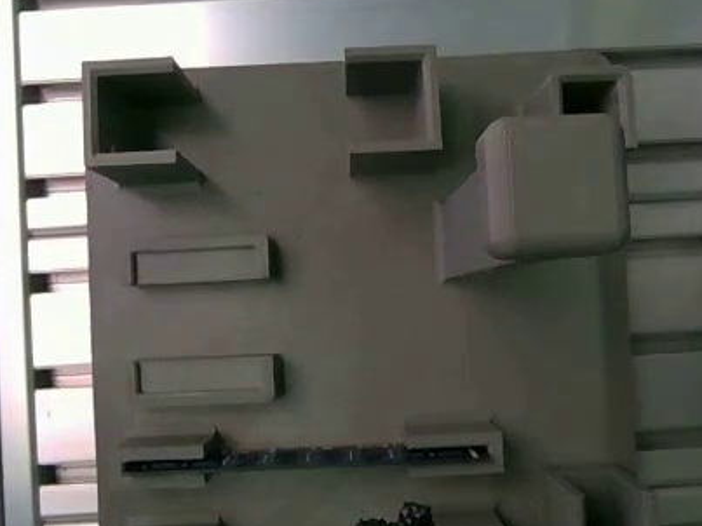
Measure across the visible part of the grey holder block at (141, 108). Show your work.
Actual size ~ 4.6 cm
Edges: (140, 61), (144, 184)
Size in pixels = sqrt((144 - 140)**2 + (184 - 61)**2) = 123 px
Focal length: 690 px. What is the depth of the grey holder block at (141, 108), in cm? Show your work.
Depth = focal length * actual size / size in pixels = 690 * 4.6 / 123 = 25.8 cm
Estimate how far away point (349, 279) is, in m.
0.277
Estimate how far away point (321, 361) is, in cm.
27.7
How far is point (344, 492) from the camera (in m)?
0.275
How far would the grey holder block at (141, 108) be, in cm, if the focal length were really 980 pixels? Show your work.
Depth = focal length * actual size / size in pixels = 980 * 4.6 / 123 = 36.7 cm
